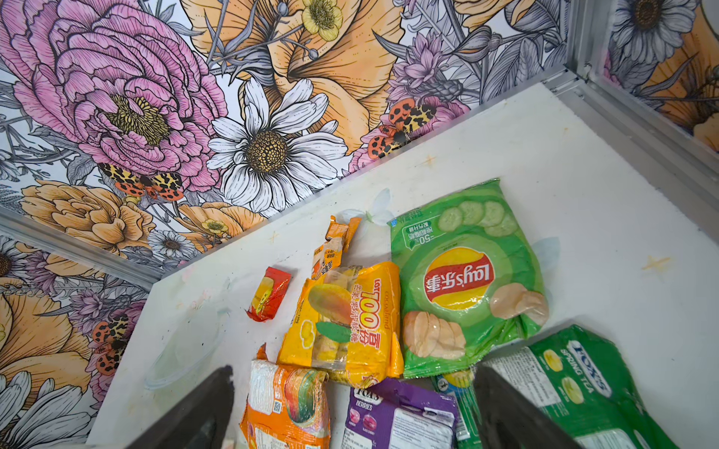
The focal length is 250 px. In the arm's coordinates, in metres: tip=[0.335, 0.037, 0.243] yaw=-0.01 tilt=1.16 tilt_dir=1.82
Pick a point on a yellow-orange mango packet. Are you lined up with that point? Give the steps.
Yellow-orange mango packet: pixel (343, 334)
Where the gripper would land if lowered vertically: (458, 411)
Gap right in the image ≈ -0.116 m
Gap up in the image ≈ 0.079 m
Image right, in the arm's axes = (cos(yaw), sin(yaw)) = (cos(-0.01), sin(-0.01)) = (1.000, -0.010)
Image up, in the arm's axes = (-sin(yaw), cos(yaw)) = (0.010, 1.000)
Move = gap right * image right + gap up * image up = -0.116 * (1.000, -0.010) + 0.079 * (0.010, 1.000) = (-0.115, 0.080) m
Target = tip + move = (0.335, 0.037) + (-0.115, 0.080) = (0.220, 0.117) m
Length of the move = sqrt((-0.115)^2 + 0.080^2) = 0.140 m
Lined up (within 0.02 m)? 0.140 >= 0.02, so no
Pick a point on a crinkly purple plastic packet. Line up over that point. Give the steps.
Crinkly purple plastic packet: pixel (400, 415)
Where the gripper would land if lowered vertically: (458, 411)
Gap right in the image ≈ -0.058 m
Gap up in the image ≈ -0.002 m
Image right, in the arm's axes = (cos(yaw), sin(yaw)) = (cos(-0.01), sin(-0.01)) = (1.000, -0.010)
Image up, in the arm's axes = (-sin(yaw), cos(yaw)) = (0.010, 1.000)
Move = gap right * image right + gap up * image up = -0.058 * (1.000, -0.010) + (-0.002) * (0.010, 1.000) = (-0.058, -0.001) m
Target = tip + move = (0.335, 0.037) + (-0.058, -0.001) = (0.277, 0.036) m
Length of the move = sqrt((-0.058)^2 + (-0.001)^2) = 0.058 m
Lined up already (within 0.02 m)? 0.058 >= 0.02, so no
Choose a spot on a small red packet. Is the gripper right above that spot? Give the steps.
Small red packet: pixel (270, 292)
Where the gripper would land if lowered vertically: (458, 411)
Gap right in the image ≈ -0.287 m
Gap up in the image ≈ 0.181 m
Image right, in the arm's axes = (cos(yaw), sin(yaw)) = (cos(-0.01), sin(-0.01)) = (1.000, -0.010)
Image up, in the arm's axes = (-sin(yaw), cos(yaw)) = (0.010, 1.000)
Move = gap right * image right + gap up * image up = -0.287 * (1.000, -0.010) + 0.181 * (0.010, 1.000) = (-0.285, 0.184) m
Target = tip + move = (0.335, 0.037) + (-0.285, 0.184) = (0.050, 0.221) m
Length of the move = sqrt((-0.285)^2 + 0.184^2) = 0.339 m
Lined up (within 0.02 m)? 0.339 >= 0.02, so no
